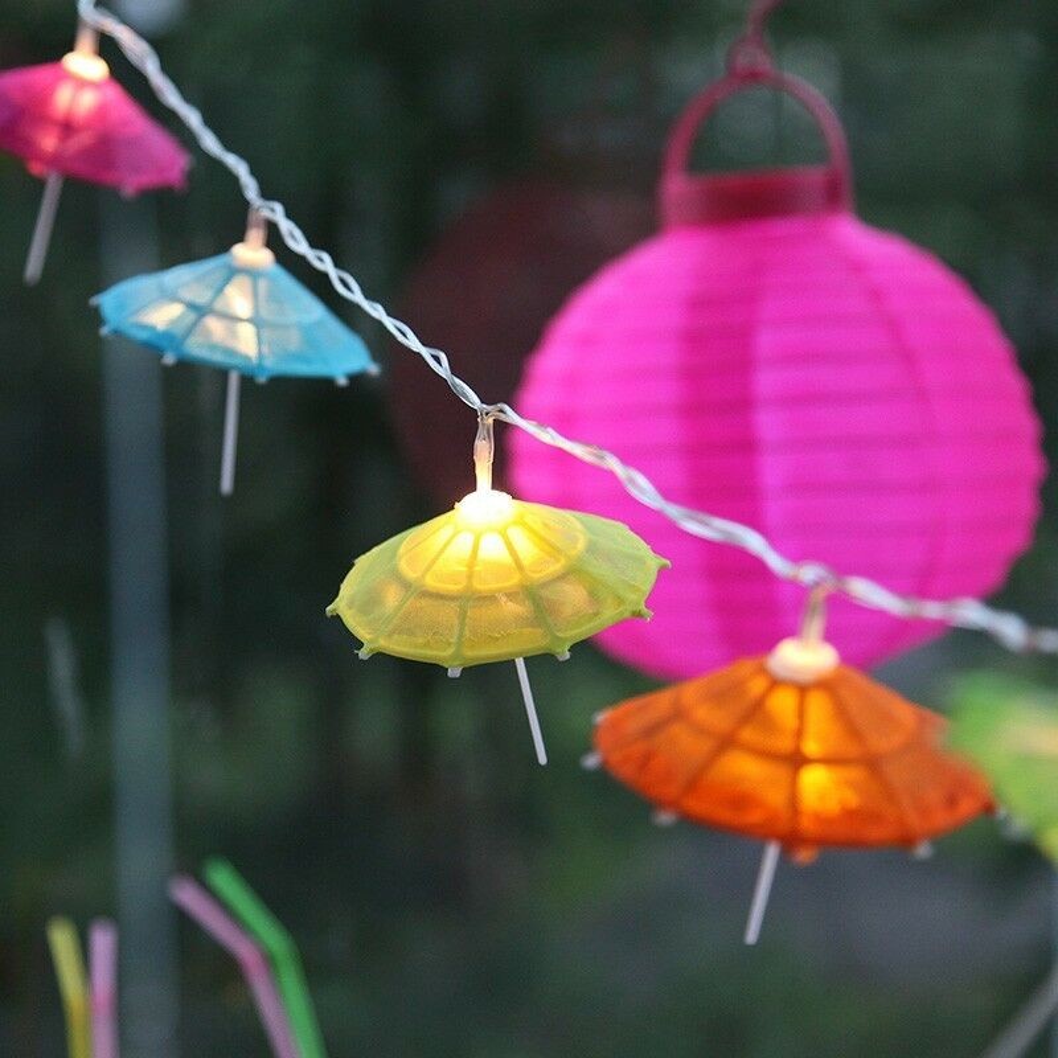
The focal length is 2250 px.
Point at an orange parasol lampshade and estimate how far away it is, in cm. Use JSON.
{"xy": [791, 757], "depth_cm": 63.1}
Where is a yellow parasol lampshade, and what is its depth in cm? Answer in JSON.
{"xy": [496, 585], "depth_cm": 59.0}
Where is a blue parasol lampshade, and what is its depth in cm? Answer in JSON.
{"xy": [236, 324], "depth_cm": 70.9}
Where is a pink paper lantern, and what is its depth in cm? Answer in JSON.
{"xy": [784, 407], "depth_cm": 84.6}
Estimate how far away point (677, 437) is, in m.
0.86
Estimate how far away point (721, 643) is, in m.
0.88
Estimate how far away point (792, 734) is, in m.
0.63
